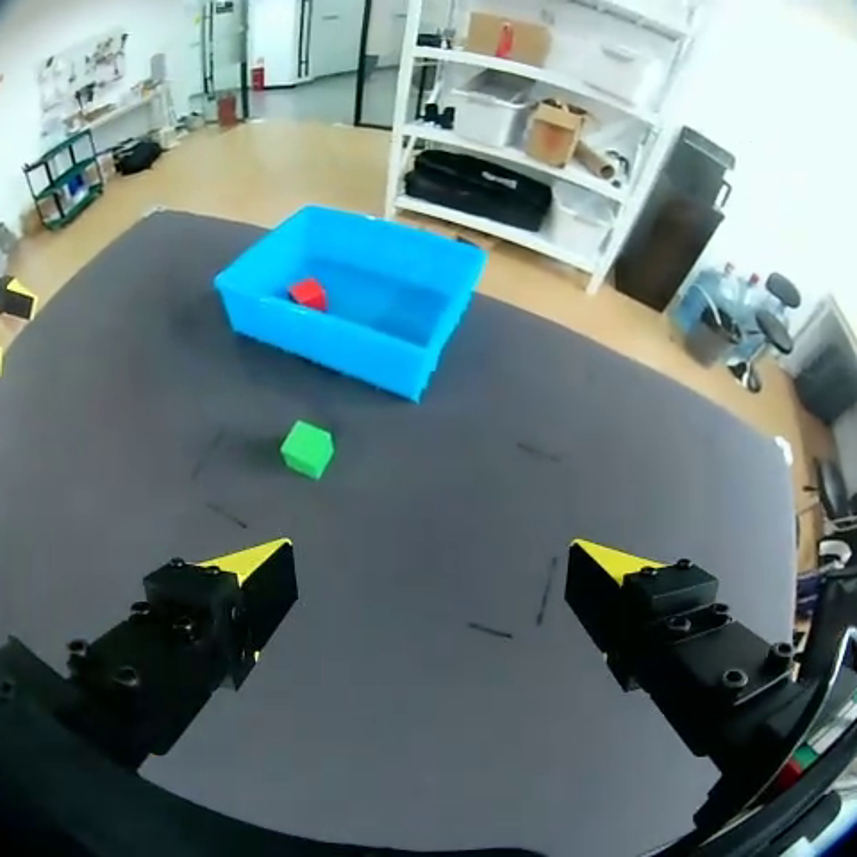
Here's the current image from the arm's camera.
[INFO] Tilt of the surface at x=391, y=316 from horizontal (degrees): 1 deg
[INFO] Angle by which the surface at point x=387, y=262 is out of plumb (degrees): 7 deg
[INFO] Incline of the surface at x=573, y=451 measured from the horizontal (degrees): 0 deg
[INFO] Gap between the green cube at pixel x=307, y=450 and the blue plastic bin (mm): 65 mm
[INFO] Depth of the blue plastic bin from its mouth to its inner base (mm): 69 mm
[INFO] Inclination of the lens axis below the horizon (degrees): 59 deg
